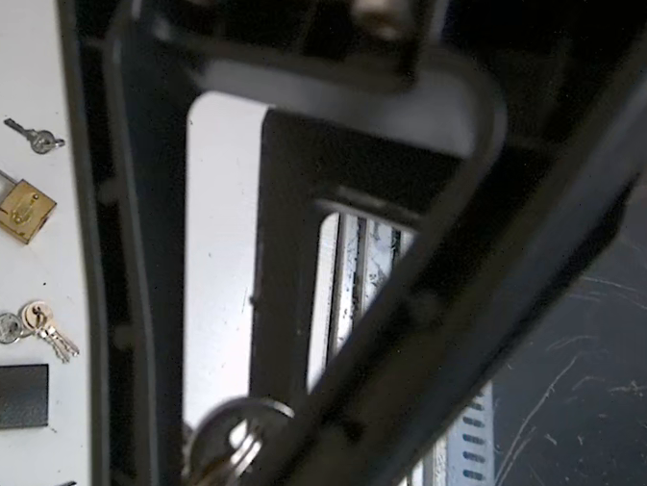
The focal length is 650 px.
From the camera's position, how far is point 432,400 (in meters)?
0.066

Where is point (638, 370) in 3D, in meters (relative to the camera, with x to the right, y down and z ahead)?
(0.250, 0.094, 0.564)

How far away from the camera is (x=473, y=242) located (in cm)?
6.3

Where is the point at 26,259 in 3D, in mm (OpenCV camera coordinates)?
(-181, 9, 370)

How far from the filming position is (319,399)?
0.069 m

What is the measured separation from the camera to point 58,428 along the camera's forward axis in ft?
1.149

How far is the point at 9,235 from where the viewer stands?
37.0cm

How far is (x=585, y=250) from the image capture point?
2.69 inches

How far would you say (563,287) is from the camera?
0.230 feet

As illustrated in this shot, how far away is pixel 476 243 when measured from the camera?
0.205 ft

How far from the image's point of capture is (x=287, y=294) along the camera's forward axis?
123mm

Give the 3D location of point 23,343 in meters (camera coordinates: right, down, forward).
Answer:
(-0.174, 0.053, 0.355)
